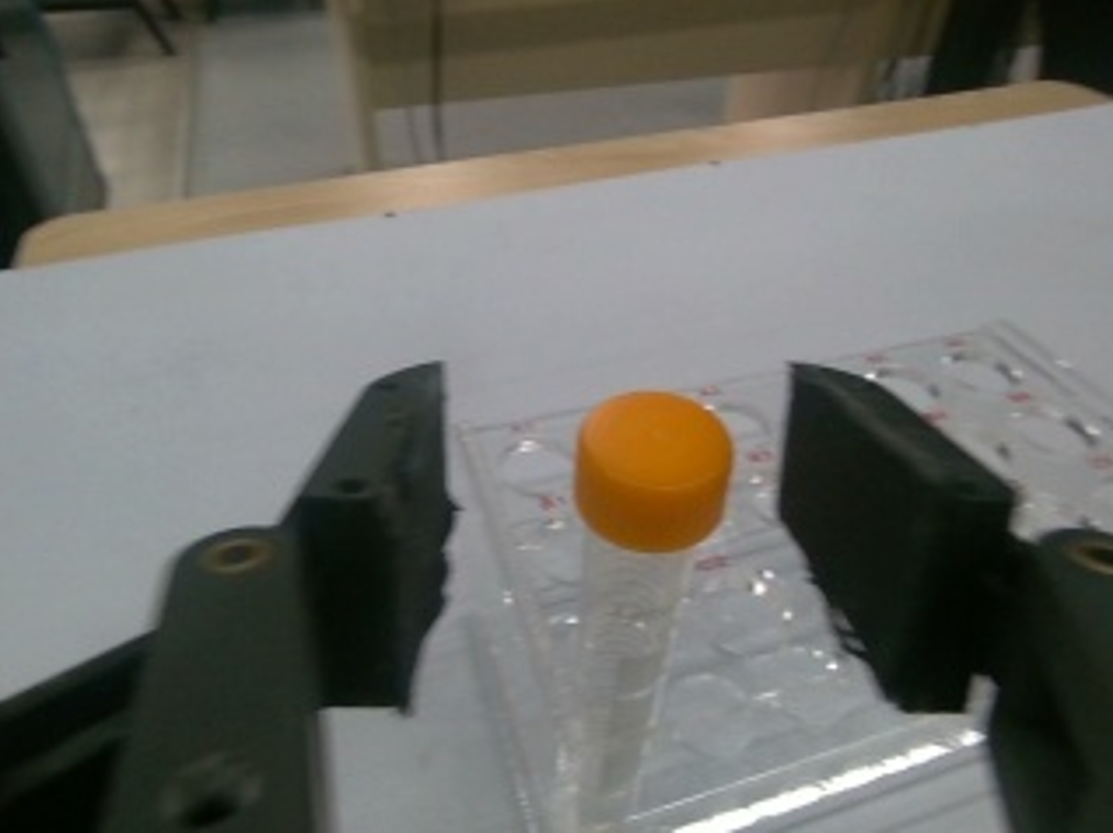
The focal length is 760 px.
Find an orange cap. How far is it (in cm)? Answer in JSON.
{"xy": [656, 453], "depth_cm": 9.9}
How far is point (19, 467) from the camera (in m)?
0.265
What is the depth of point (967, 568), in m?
0.074
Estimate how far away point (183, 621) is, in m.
0.062
